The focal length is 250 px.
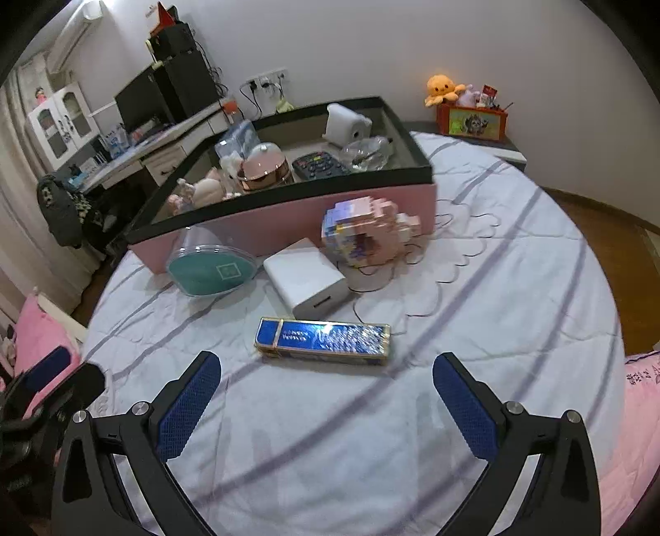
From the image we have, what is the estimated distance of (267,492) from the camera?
98 millimetres

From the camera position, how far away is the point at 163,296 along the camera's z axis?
0.206 metres

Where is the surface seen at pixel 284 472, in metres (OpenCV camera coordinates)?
(-0.022, 0.100, 0.106)

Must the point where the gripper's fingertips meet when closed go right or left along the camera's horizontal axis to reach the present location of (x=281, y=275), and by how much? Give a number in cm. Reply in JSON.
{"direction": "left", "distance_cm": 2.9}

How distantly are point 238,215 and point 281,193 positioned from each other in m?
0.037

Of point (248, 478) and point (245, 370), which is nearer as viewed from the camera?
point (248, 478)

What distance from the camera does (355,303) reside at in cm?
16.2

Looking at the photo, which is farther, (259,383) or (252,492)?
(259,383)

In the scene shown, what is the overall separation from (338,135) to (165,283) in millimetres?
259

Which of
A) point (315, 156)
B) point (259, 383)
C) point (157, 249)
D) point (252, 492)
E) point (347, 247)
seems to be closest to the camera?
point (252, 492)

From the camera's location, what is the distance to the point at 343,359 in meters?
0.137

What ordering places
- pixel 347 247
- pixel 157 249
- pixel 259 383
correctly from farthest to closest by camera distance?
pixel 157 249 → pixel 347 247 → pixel 259 383

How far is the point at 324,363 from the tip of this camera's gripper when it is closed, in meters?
0.017

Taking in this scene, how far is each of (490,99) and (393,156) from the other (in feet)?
3.818

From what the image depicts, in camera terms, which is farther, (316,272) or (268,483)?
(316,272)

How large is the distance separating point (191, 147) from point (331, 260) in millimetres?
1139

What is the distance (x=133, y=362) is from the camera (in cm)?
16.6

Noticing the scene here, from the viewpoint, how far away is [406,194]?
15.6 cm

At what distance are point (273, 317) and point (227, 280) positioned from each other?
0.160 feet

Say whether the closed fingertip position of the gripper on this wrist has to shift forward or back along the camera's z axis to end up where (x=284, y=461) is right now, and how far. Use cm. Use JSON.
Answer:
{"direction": "back", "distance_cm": 2.0}

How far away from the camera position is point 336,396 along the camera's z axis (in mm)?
129

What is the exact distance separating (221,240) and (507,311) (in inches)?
7.84

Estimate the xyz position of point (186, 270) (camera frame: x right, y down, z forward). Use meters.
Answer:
(-0.102, -0.009, 0.167)

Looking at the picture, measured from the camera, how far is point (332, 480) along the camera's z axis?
99mm

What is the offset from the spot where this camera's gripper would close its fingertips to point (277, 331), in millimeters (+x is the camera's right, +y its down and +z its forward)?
(-29, -7, 18)

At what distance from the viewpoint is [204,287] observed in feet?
0.605

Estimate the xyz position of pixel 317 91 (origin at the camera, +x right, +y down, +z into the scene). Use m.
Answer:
(-0.037, -0.986, 1.043)
